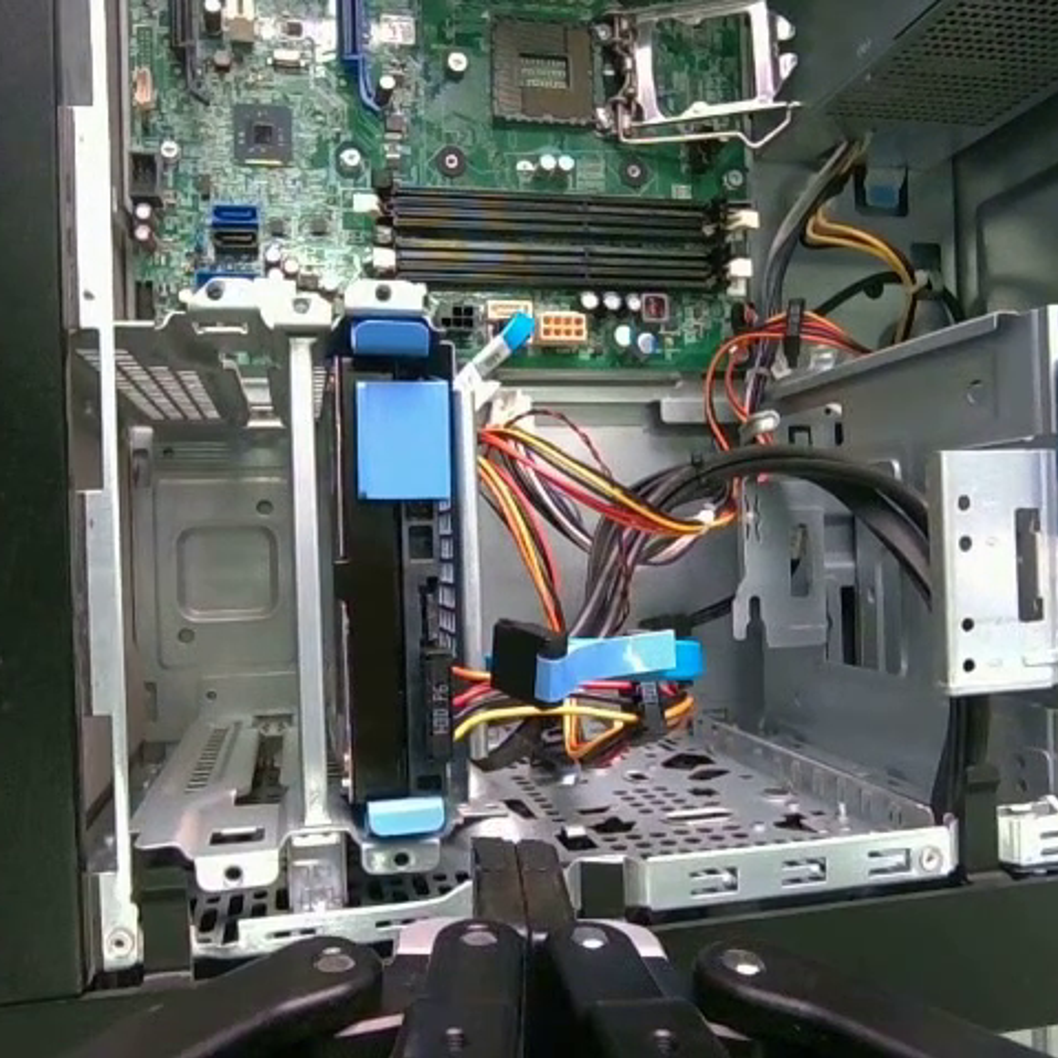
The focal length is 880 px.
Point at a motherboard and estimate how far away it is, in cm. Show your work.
Pixel: (323, 144)
Endpoints: (129, 177), (745, 187)
Apparent span = √((745 - 129)² + (187 - 177)²) = 616 px
Physical span ≈ 24.6 cm
Depth = focal length × physical span / apparent span = 880 × 24.6 / 616 = 35.1 cm
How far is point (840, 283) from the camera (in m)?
0.386
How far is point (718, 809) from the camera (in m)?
0.265
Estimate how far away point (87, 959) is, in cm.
16.7
